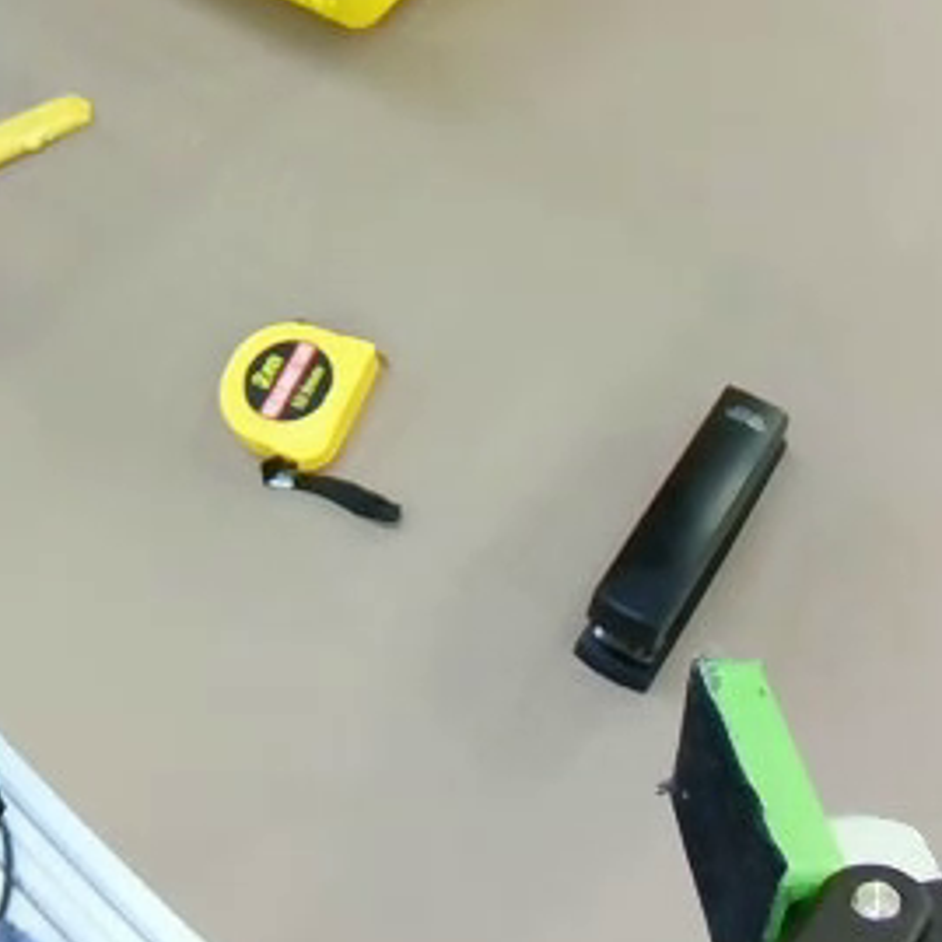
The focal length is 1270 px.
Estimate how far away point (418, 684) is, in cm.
47.5
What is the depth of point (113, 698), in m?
0.496
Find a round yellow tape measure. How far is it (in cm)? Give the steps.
Pixel: (299, 379)
Opposite edges: (293, 325), (315, 491)
Size in pixels = sqrt((315 - 293)^2 + (491 - 325)^2) = 167 px
Actual size: about 7.2 cm
Depth = focal length * actual size / size in pixels = 1270 * 7.2 / 167 = 54.8 cm
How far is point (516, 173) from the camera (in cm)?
58.7
